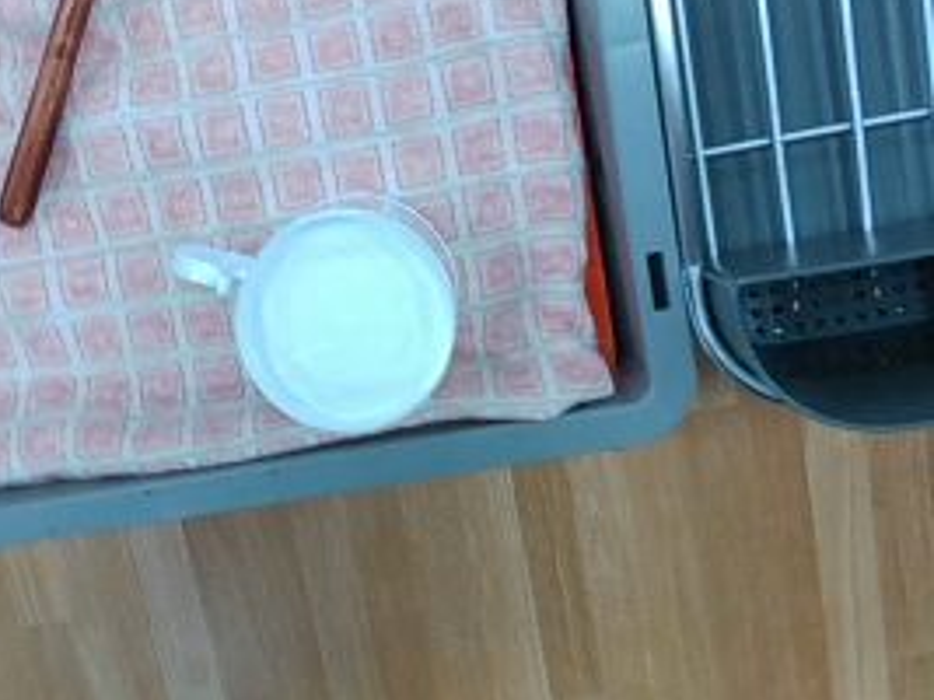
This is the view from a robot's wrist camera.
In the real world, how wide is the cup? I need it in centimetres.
Close to 6.7 cm.

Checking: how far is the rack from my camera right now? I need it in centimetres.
It's about 42.8 cm away.

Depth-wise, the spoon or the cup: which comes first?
The cup.

